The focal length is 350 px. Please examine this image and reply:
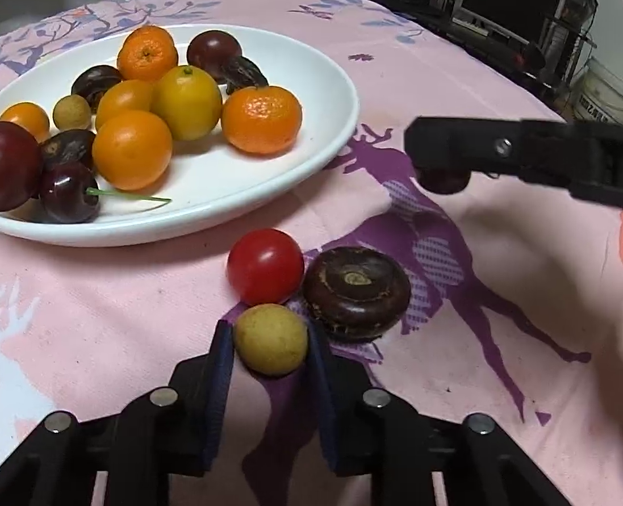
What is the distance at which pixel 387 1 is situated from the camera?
96.4 cm

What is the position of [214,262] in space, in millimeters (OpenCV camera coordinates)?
(-41, 4, 143)

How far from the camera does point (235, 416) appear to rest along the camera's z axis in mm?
108

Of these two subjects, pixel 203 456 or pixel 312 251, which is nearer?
pixel 203 456

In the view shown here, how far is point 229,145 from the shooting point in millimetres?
183

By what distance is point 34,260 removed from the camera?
0.122m

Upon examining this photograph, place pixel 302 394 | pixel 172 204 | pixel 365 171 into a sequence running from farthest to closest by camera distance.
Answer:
pixel 365 171
pixel 172 204
pixel 302 394

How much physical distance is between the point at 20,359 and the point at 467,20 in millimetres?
1698

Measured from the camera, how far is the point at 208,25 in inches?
9.90

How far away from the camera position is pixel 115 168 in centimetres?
13.2

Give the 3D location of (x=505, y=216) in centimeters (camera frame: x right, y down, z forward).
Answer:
(12.6, -2.3, 19.9)

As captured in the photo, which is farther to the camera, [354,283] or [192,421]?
[354,283]

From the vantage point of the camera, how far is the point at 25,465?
0.045 m

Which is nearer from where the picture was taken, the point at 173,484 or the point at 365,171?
the point at 173,484

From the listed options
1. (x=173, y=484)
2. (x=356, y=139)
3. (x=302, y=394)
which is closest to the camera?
(x=173, y=484)

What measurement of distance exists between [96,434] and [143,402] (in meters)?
0.016

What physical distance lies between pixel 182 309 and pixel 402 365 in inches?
3.53

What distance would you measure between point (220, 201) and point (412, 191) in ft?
0.400

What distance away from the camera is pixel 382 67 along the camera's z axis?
30.7 centimetres

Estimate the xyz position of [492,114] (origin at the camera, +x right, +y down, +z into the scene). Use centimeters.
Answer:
(18.0, -13.1, 28.8)

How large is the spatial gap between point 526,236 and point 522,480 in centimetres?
17.7

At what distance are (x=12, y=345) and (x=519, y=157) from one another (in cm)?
19.7

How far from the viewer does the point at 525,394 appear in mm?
128
